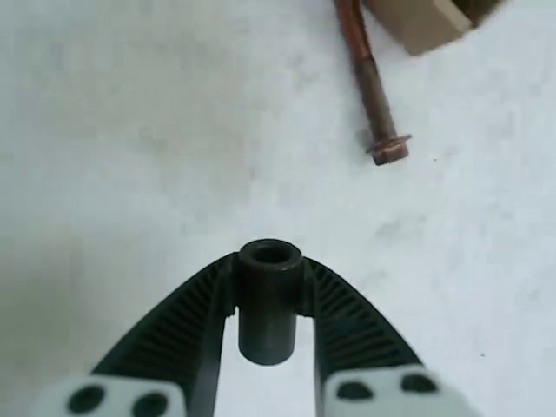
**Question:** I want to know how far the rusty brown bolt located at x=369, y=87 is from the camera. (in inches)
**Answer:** Approx. 6.9 inches.

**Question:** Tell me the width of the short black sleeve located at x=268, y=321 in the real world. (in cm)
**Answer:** Approx. 1.9 centimeters.

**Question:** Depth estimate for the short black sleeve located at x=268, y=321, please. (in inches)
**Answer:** Approx. 4.7 inches.

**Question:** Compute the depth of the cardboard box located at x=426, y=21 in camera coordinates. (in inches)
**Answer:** Approx. 5.7 inches.

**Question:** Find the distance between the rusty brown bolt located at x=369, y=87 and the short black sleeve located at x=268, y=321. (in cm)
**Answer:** Approx. 11.3 centimeters.

